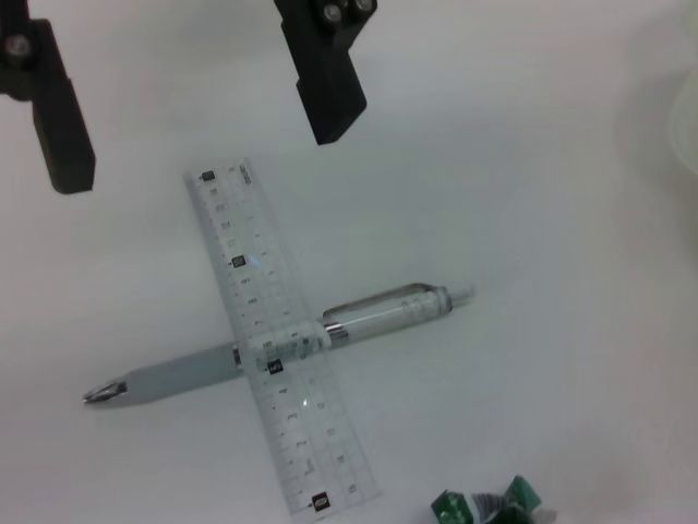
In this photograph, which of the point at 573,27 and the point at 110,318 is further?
the point at 573,27

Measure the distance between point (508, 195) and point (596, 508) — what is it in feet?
0.431

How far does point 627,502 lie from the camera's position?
230mm

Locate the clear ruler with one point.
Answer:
[277, 338]

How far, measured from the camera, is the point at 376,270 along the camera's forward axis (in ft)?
0.892

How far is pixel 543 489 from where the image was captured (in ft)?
0.759

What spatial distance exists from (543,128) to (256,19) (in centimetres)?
15.5

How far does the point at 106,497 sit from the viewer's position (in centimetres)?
22.5

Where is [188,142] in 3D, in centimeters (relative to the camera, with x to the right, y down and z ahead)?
(-7.6, -5.5, 30.1)

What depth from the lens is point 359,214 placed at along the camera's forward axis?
28.5 centimetres

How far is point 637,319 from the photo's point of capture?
26.5 cm

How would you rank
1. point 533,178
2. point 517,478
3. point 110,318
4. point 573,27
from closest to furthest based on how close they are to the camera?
point 517,478 → point 110,318 → point 533,178 → point 573,27

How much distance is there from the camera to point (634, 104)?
0.322 m

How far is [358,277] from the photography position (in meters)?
0.270

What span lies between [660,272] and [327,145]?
0.153m

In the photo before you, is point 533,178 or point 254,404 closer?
point 254,404

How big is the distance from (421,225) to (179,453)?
132 mm

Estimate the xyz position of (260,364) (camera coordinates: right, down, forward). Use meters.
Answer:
(-0.036, 0.037, 0.243)
